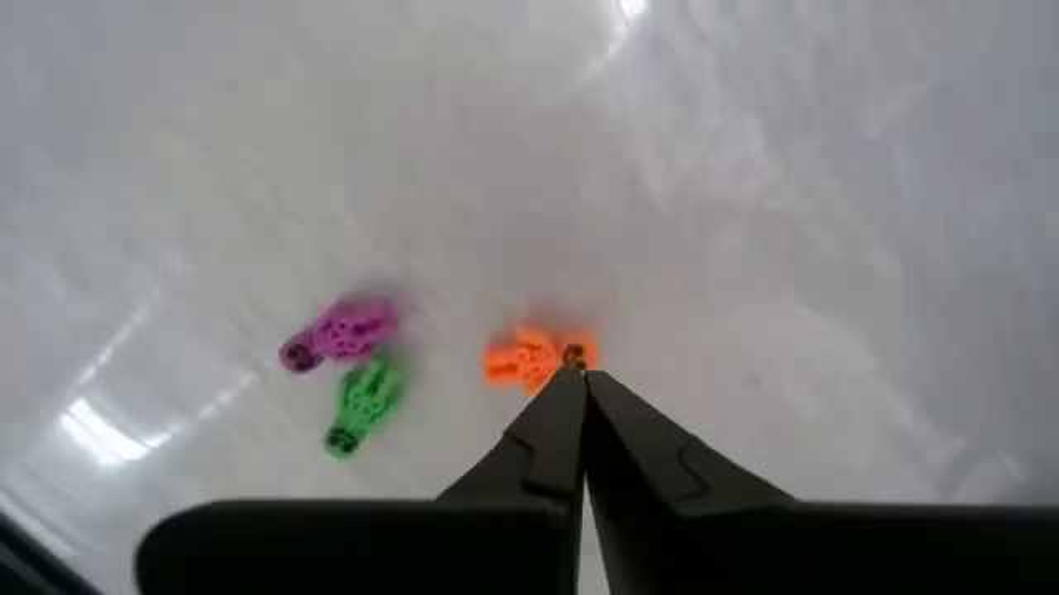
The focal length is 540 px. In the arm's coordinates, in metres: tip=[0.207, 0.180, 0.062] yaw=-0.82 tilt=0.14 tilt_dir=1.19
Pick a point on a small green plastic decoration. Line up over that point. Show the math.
Small green plastic decoration: pixel (373, 382)
Spot straight below the gripper: (579, 320)
Error right in the picture ≈ -0.061 m
Error up in the picture ≈ -0.017 m
Picture right, in the arm's axes = (cos(yaw), sin(yaw)) = (cos(-0.82), sin(-0.82)) = (0.682, -0.731)
Picture up, in the arm's axes = (-sin(yaw), cos(yaw)) = (0.731, 0.682)
Move = error right · picture right + error up · picture up = -0.061 · (0.682, -0.731) + (-0.017) · (0.731, 0.682) = (-0.054, 0.033) m
New position = tip + move = (0.207, 0.180) + (-0.054, 0.033) = (0.153, 0.213) m
Distance to move = √((-0.054)² + 0.033²) = 0.063 m
Lined up already (within 0.02 m)? 0.063 ≥ 0.02, so no
